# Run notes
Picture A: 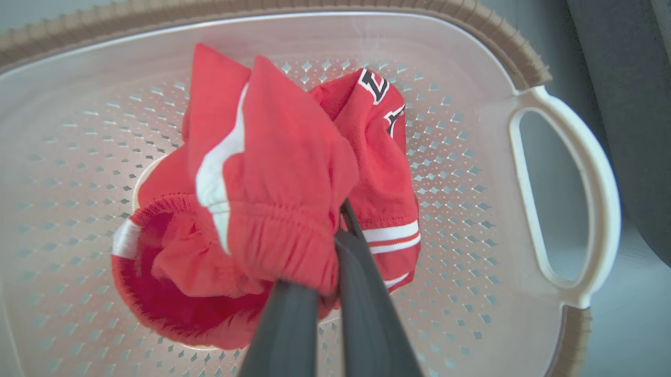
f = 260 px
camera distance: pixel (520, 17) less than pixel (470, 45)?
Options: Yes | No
No
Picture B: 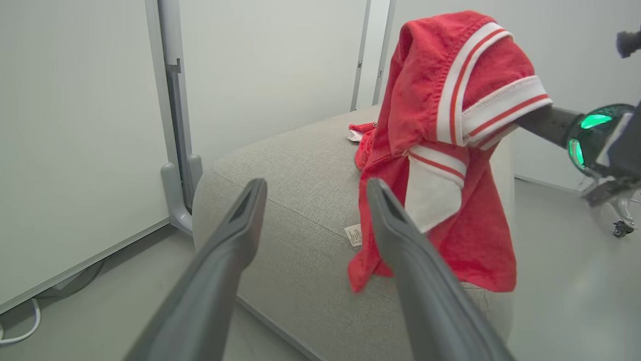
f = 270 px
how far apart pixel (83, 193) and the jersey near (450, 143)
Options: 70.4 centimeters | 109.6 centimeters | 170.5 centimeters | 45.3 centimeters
70.4 centimeters
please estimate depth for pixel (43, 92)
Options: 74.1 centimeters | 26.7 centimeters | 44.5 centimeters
44.5 centimeters
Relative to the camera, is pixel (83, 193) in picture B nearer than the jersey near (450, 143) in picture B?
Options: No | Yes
No
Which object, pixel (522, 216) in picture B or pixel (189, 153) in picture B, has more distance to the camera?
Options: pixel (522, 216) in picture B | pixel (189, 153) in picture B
pixel (522, 216) in picture B
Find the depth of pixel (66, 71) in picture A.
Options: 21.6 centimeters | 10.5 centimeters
10.5 centimeters
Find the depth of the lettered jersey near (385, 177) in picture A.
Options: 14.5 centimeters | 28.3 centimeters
14.5 centimeters
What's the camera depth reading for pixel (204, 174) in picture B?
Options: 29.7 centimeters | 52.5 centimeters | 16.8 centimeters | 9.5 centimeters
52.5 centimeters
